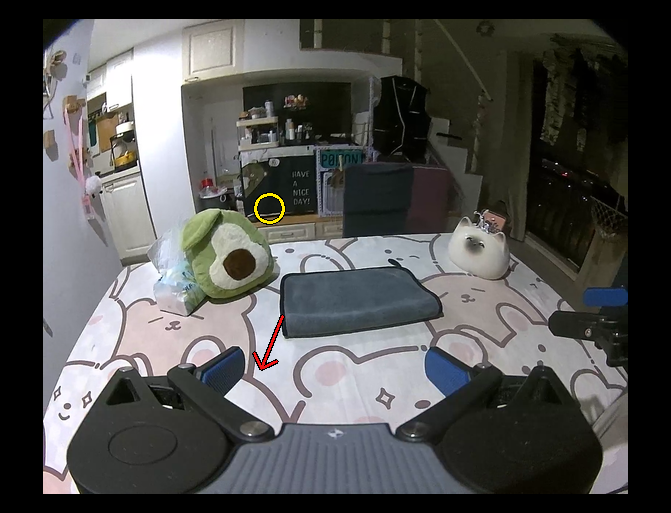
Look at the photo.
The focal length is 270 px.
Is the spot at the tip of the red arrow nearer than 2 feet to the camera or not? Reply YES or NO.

YES

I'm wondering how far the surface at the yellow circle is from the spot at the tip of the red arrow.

6.6 feet

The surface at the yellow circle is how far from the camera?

7.2 feet

